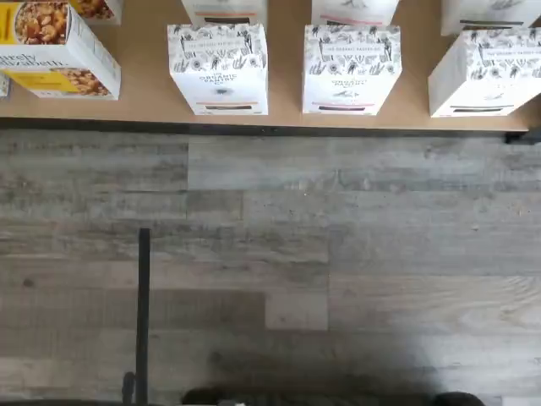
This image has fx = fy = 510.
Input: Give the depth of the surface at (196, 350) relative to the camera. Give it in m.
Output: 0.854 metres
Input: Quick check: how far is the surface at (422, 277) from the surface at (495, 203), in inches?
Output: 7.0 inches
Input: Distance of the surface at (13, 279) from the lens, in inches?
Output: 34.5 inches
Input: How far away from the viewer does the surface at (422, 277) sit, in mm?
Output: 857 millimetres
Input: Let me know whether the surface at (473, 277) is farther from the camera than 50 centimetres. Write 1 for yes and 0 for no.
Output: 1
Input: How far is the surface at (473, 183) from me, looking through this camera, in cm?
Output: 87.6 centimetres
